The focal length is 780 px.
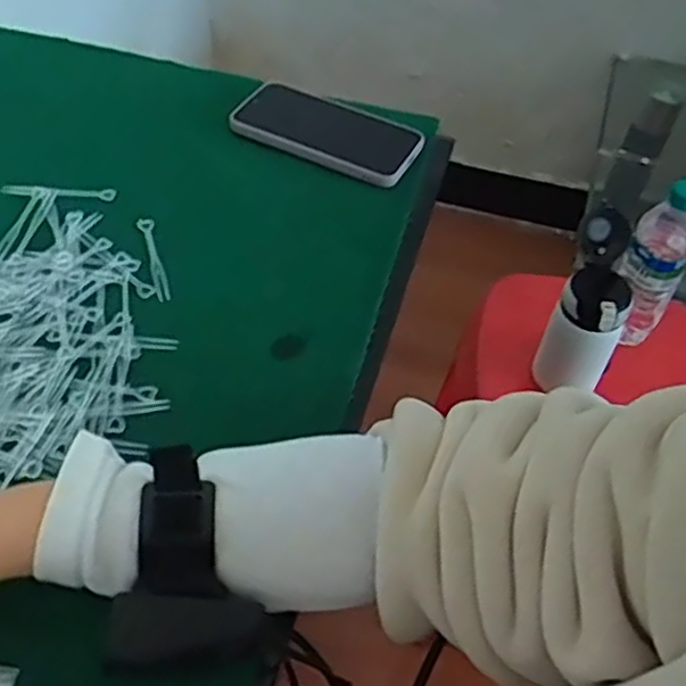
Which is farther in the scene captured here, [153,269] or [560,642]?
[153,269]

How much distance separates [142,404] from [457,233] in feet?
3.992

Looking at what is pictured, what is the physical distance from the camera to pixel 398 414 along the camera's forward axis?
42.7 centimetres

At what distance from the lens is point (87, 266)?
1.800ft

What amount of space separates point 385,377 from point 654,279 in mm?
707

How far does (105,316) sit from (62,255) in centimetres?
6.6

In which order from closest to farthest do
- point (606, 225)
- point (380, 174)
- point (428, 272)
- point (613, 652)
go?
point (613, 652)
point (380, 174)
point (606, 225)
point (428, 272)

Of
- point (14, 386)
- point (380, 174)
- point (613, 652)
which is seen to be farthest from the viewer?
point (380, 174)

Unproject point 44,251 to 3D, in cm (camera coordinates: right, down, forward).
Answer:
(-21.2, -6.5, 55.2)

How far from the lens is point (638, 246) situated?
2.696 feet

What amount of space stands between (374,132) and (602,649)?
467 millimetres

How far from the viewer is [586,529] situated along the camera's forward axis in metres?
0.307

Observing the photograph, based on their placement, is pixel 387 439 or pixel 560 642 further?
pixel 387 439

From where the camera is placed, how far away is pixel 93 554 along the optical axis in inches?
14.37

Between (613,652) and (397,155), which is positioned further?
(397,155)

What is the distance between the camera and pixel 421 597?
36.6 cm

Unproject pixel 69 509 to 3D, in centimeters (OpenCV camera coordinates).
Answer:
(-12.7, 7.7, 36.4)

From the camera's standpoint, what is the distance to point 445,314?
5.153 ft

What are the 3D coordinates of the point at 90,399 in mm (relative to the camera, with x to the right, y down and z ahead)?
(-154, 35, 476)

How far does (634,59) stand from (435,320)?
0.605 m

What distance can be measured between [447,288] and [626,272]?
0.734m

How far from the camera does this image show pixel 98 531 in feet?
1.202

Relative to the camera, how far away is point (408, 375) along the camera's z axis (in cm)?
150.1
